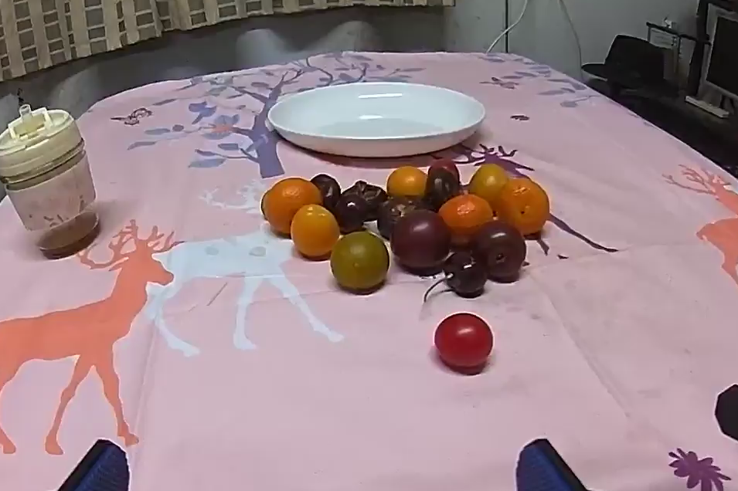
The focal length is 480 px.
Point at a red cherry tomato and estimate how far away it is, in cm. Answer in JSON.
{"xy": [463, 336], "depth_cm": 24.1}
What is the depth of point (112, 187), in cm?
47.1
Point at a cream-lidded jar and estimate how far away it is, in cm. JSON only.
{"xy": [42, 155], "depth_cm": 32.2}
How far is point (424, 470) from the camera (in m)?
0.203
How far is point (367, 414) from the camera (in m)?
0.233
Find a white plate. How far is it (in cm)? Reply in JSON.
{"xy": [368, 116], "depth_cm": 57.3}
